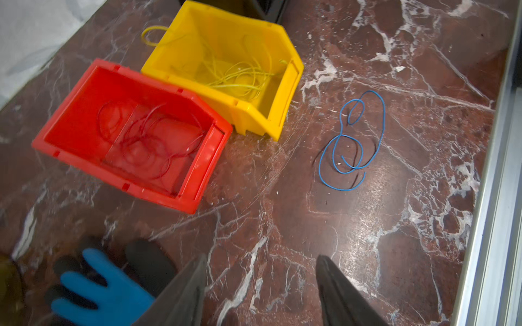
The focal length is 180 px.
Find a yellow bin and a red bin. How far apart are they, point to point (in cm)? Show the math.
Yellow bin: at (227, 56), depth ~ 30.5 cm
Red bin: at (131, 128), depth ~ 28.5 cm
Offset across the image ~ 18.7 cm
Depth offset = 30.5 - 28.5 = 2.0 cm
Straight-line distance = sqrt(offset across the image**2 + depth offset**2) = sqrt(18.7**2 + 2.0**2) = 18.8 cm
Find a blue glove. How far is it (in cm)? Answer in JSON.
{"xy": [122, 300], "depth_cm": 19.9}
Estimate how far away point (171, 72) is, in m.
0.252
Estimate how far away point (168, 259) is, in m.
0.234
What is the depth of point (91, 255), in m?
0.212
